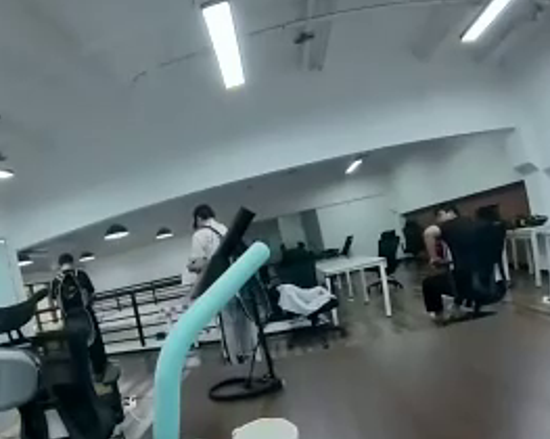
distance from camera to the straw @ [174, 433]? Roughly 0.09 m
Tell me the distance between point [371, 243] and the straw @ [174, 433]. Roughly 5.73 m
Which object lies further away from the lens, the cup @ [264, 437] or point [1, 239]? Point [1, 239]
Does point [298, 101] lie beyond 2 m of the camera? (yes/no) Yes
Which is more close to camera, point [239, 387] or point [371, 243]? Point [239, 387]
